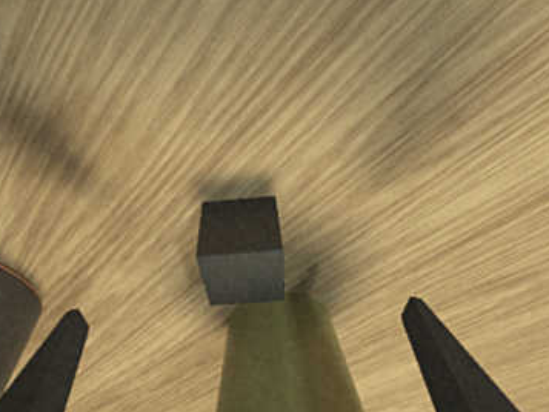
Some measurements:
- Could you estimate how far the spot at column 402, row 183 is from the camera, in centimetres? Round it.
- 14 centimetres.
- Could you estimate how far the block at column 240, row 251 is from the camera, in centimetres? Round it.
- 11 centimetres from the camera.
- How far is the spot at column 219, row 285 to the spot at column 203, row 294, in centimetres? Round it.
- 6 centimetres
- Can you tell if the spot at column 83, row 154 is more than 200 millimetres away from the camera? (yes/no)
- no
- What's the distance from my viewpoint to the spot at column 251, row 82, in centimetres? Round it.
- The spot at column 251, row 82 sits about 11 centimetres away.
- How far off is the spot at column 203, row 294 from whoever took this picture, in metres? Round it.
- The camera is 0.18 metres from the spot at column 203, row 294.
